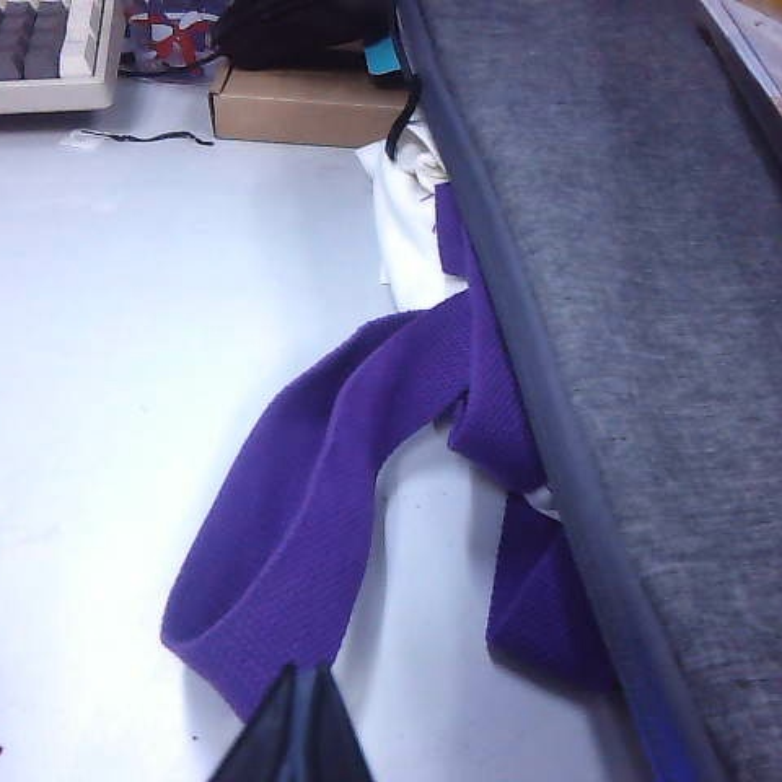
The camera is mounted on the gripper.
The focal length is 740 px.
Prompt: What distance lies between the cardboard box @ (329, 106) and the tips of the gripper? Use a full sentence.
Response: The Euclidean distance from the gripper fingertips to the cardboard box is 16.1 inches.

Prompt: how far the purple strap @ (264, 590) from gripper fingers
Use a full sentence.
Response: Distance from the claw tips to the purple strap @ (264, 590) is estimated at 4.0 inches.

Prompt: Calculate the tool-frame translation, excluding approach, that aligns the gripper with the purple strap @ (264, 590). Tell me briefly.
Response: Go 0.8 inches to the left and 2.5 inches down.

